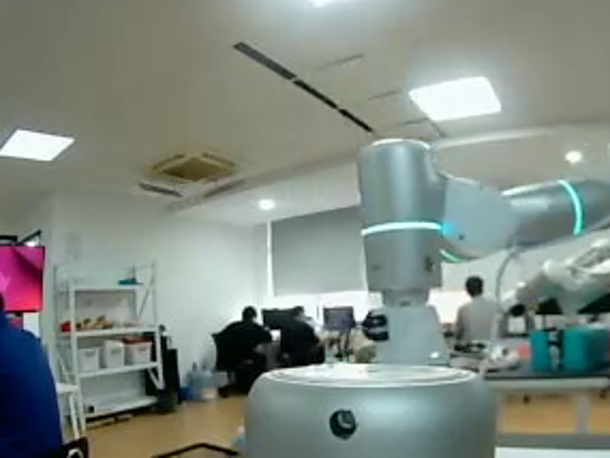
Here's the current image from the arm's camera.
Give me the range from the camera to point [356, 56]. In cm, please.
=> about 281.9 cm
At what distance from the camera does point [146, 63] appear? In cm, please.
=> about 269.1 cm
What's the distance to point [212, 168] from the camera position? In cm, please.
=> about 474.7 cm
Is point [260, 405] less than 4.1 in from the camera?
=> yes
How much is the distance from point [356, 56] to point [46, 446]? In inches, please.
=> about 106.0 in
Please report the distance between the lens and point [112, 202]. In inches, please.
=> about 202.7 in
